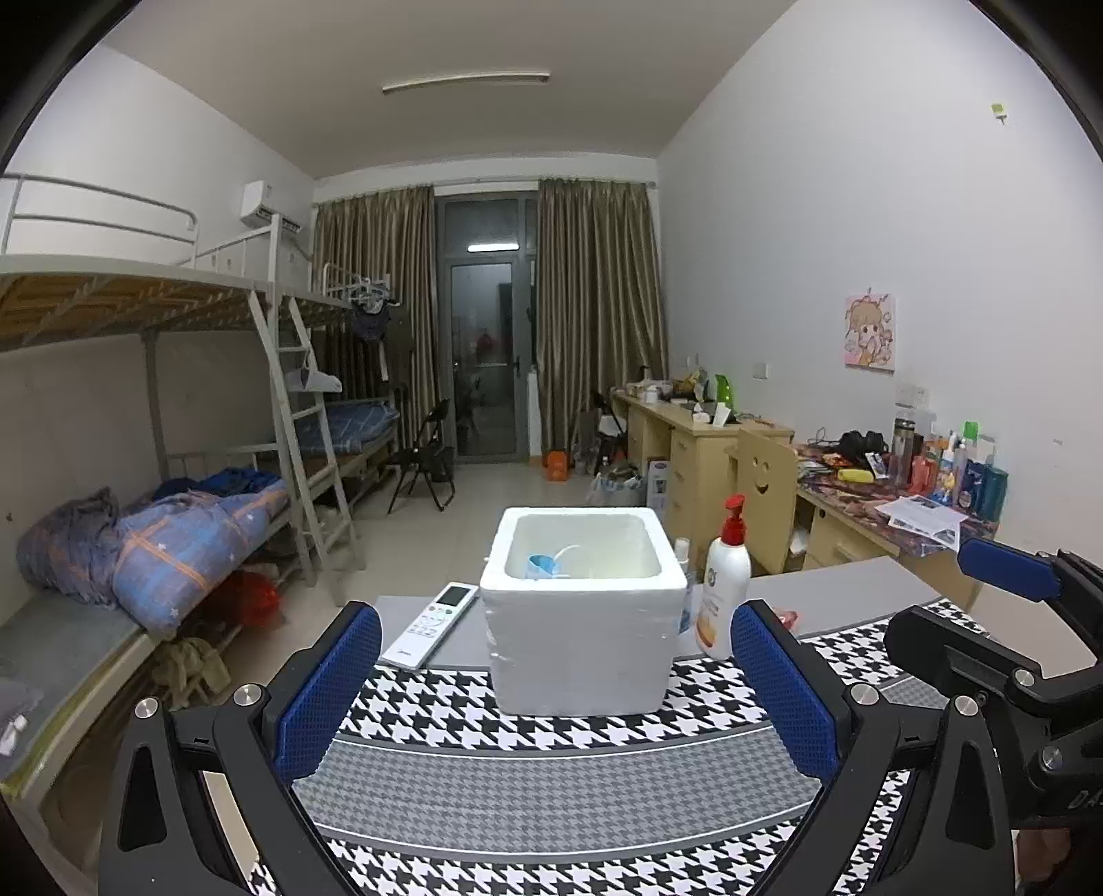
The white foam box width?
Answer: roughly 169 mm
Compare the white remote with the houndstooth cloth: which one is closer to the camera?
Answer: the houndstooth cloth
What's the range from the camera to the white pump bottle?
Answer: roughly 428 mm
